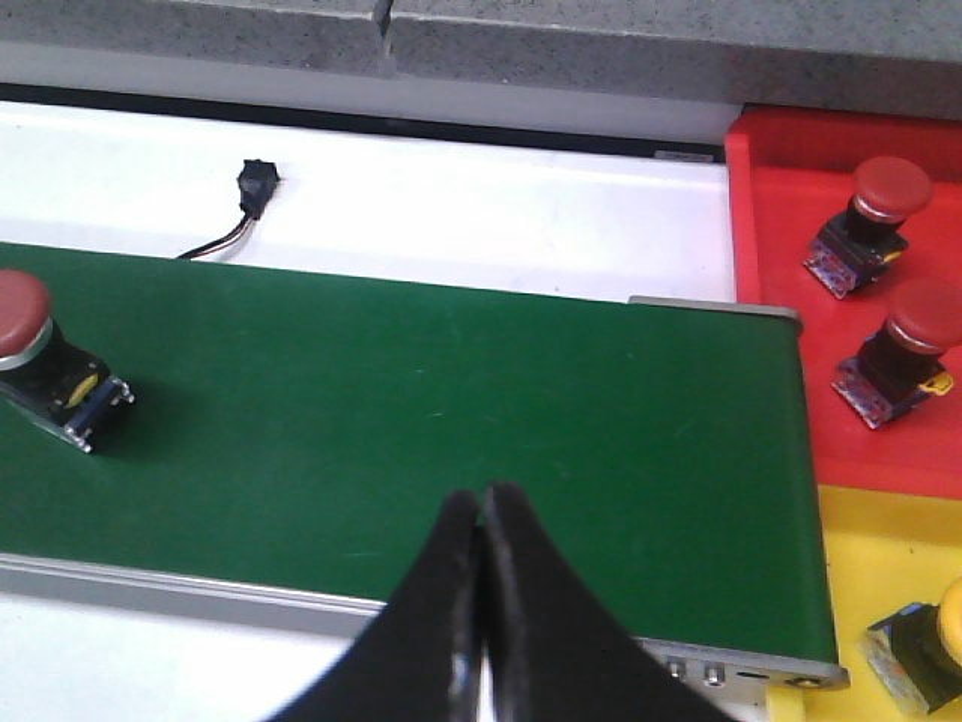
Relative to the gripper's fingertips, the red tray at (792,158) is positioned 7.6 in right, 0.6 in up and 15.1 in forward.
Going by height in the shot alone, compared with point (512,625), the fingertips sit higher.
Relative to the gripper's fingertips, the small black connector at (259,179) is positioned 5.6 in left, 0.1 in up and 14.9 in forward.
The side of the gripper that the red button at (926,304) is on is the right.
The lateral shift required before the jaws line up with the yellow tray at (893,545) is 7.4 in right.
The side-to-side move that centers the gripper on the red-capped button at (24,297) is 6.5 in left.
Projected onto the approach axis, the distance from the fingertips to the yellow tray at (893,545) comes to 7.6 in.
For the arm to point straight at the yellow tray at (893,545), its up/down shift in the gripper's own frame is 5.4 in down.
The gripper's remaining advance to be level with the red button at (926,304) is 8.5 in.
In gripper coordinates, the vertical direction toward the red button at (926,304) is down.
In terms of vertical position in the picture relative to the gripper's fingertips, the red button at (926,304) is further up.
